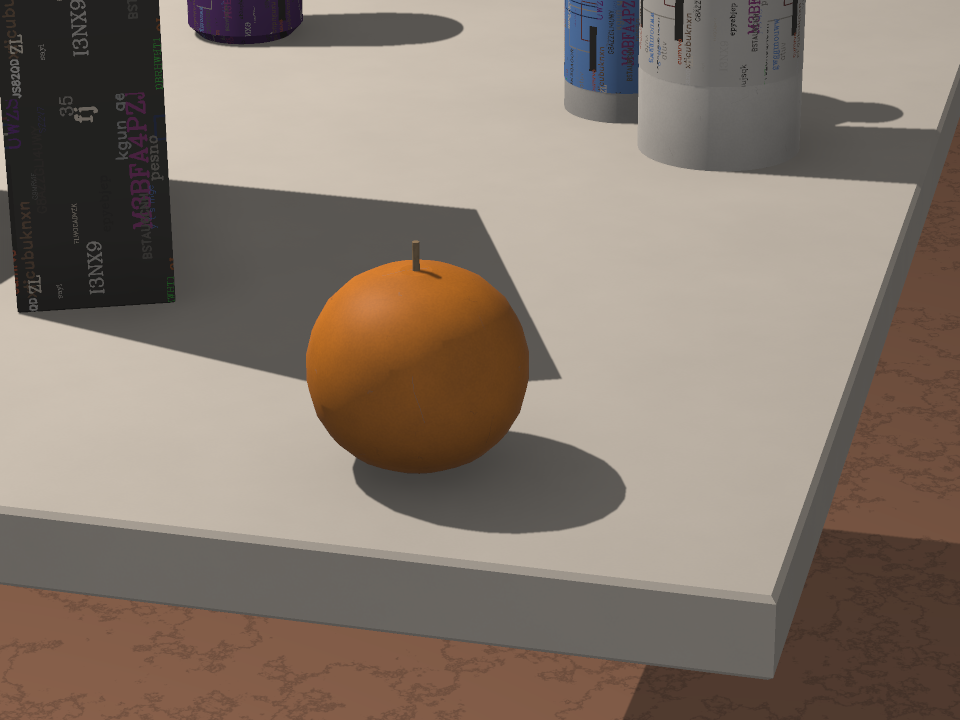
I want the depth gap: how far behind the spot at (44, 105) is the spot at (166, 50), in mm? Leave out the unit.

380

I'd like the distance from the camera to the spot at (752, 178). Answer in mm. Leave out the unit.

1186

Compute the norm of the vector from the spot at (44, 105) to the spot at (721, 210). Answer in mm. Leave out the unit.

308

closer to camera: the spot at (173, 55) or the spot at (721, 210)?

spot at (721, 210)

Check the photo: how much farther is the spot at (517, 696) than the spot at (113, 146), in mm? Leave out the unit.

1385

